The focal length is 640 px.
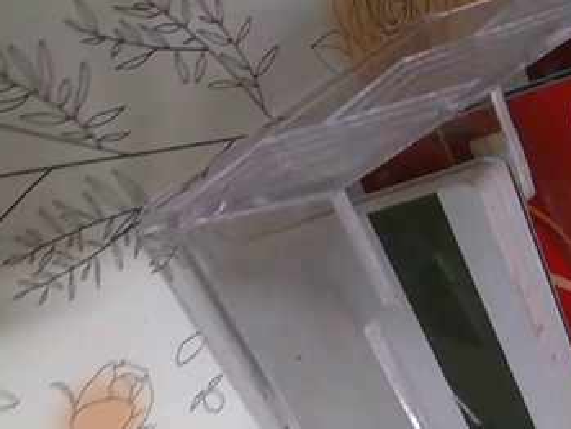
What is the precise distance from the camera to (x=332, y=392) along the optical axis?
0.137 m

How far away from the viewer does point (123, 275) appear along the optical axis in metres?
0.128

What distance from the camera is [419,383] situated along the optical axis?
12.9cm

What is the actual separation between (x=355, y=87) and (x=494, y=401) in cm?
7.4

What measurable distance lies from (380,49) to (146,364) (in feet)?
0.308

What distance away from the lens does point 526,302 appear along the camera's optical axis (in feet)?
0.379

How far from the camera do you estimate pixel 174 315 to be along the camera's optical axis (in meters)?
0.134

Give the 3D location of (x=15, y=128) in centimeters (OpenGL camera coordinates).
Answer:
(-5.0, 1.6, -11.6)

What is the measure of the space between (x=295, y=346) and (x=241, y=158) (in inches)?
1.66

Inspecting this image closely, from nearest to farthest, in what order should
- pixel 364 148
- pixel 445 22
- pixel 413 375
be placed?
pixel 364 148 < pixel 413 375 < pixel 445 22

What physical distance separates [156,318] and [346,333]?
0.040 meters

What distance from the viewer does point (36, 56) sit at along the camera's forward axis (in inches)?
4.62

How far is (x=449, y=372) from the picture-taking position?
127 mm

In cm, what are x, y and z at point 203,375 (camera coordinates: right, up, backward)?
(-1.8, -3.6, -13.9)

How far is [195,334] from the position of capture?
0.451ft

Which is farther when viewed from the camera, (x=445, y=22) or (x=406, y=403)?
(x=445, y=22)

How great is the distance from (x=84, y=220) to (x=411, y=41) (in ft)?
0.310

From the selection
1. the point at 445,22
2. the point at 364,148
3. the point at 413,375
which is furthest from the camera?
the point at 445,22

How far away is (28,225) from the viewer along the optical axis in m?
0.118

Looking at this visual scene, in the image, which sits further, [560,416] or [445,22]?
[445,22]

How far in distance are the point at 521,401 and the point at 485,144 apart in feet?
0.168

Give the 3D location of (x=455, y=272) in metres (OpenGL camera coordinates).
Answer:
(0.030, -0.011, -0.115)

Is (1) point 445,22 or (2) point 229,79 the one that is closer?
(2) point 229,79
